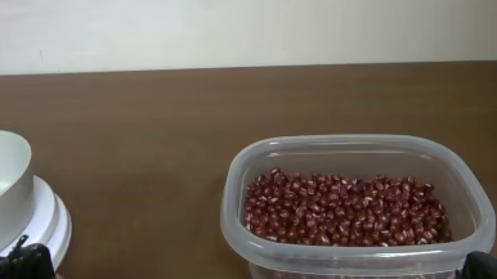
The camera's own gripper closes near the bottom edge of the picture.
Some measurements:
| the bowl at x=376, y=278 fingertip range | 0.15 m |
